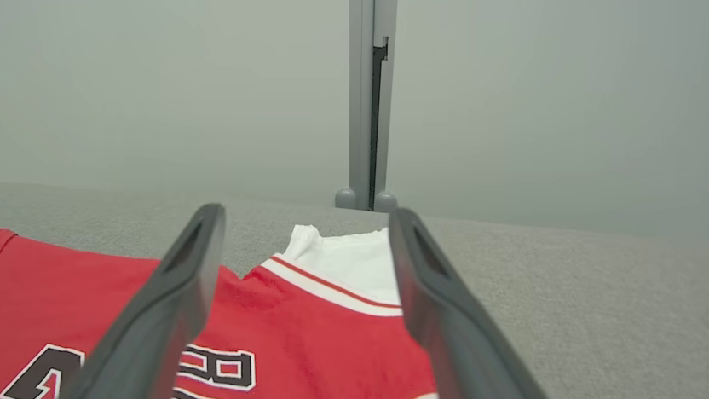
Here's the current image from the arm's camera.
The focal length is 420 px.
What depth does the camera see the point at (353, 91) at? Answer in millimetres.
673 mm or so.
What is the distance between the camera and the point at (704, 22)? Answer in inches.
Roughly 21.8 in from the viewpoint.
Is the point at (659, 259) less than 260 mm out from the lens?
No
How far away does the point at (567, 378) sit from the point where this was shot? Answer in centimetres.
I'd say 26.4 cm.
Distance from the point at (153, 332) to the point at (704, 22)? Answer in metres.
I get 0.726 m.
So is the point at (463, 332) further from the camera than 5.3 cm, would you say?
Yes
